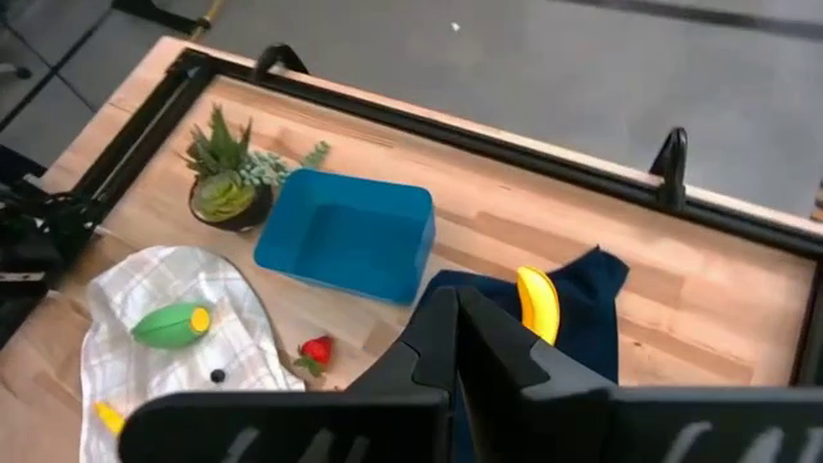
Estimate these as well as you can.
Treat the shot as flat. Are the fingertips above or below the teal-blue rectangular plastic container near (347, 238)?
below
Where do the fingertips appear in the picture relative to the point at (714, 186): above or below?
below
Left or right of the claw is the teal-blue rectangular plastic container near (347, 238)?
left
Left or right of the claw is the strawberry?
left
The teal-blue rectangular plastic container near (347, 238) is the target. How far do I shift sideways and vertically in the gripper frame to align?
10 cm to the left / 14 cm down
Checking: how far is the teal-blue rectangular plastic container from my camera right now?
about 53 cm
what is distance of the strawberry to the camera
about 45 cm
